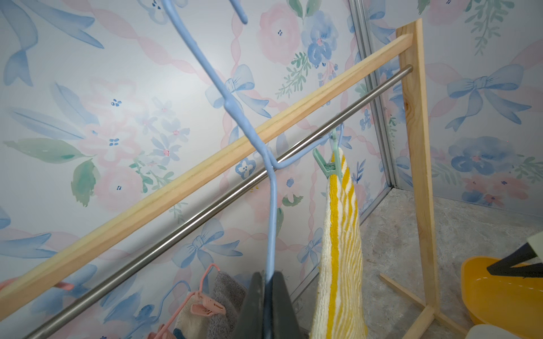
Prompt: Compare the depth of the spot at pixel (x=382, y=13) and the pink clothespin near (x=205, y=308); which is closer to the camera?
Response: the pink clothespin near (x=205, y=308)

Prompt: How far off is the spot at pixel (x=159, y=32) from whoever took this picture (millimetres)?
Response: about 410 millimetres

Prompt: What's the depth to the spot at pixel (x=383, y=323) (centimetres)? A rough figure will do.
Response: about 50 centimetres

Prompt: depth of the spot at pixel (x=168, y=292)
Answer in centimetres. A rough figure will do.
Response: about 48 centimetres

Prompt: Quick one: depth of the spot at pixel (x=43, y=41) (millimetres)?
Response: about 329 millimetres

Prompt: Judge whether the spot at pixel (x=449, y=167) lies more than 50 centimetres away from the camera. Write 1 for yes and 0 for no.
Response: 1

